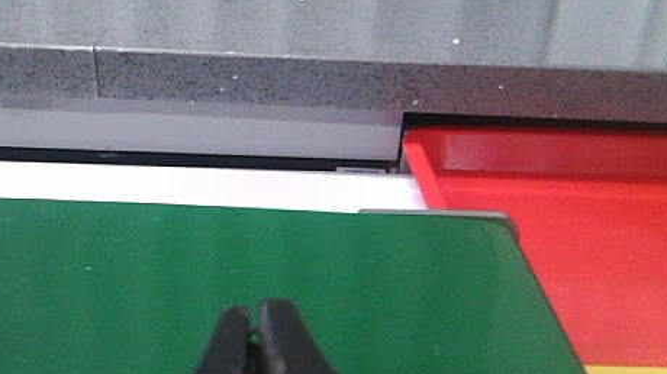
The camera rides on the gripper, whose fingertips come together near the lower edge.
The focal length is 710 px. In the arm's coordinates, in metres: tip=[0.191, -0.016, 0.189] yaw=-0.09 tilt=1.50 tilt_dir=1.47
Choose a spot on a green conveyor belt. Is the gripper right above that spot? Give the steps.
Green conveyor belt: at (47, 319)
Where the gripper would land: below the image
Gap right in the image ≈ -0.081 m
Gap up in the image ≈ 0.140 m
Image right, in the arm's axes = (cos(yaw), sin(yaw)) = (cos(-0.09), sin(-0.09)) = (0.996, -0.090)
Image up, in the arm's axes = (-sin(yaw), cos(yaw)) = (0.090, 0.996)
Move = gap right · image right + gap up · image up = -0.081 · (0.996, -0.090) + 0.140 · (0.090, 0.996) = (-0.068, 0.147) m
New position = tip + move = (0.191, -0.016) + (-0.068, 0.147) = (0.123, 0.131) m
Distance to move = √((-0.068)² + 0.147²) = 0.162 m
Lined up (within 0.02 m)? 0.162 ≥ 0.02, so no
